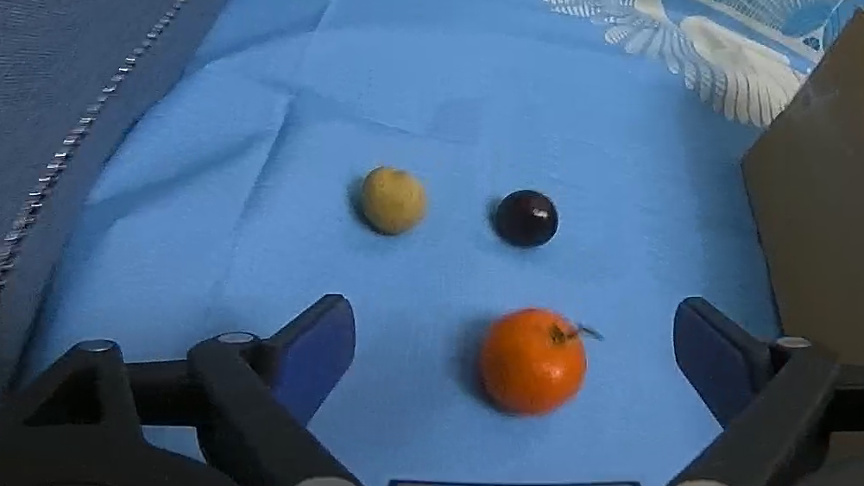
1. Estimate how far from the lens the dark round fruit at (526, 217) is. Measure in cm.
27.6 cm
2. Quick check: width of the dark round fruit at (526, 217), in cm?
3.0 cm
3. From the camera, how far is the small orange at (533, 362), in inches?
8.1 in
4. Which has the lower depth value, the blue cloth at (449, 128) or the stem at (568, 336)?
The stem
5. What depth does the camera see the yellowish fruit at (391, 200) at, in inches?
9.8 in
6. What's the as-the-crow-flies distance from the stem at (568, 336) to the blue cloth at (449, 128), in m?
0.134 m
